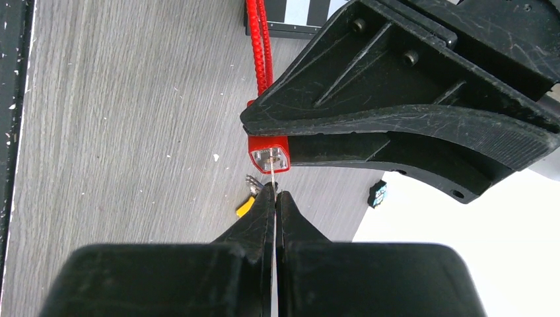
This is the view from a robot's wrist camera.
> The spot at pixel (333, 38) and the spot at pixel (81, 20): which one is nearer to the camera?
The spot at pixel (333, 38)
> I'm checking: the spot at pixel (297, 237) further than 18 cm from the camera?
Nope
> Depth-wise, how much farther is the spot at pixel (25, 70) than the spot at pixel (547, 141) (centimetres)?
12.6 cm
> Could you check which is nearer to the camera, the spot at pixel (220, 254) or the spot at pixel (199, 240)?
The spot at pixel (220, 254)
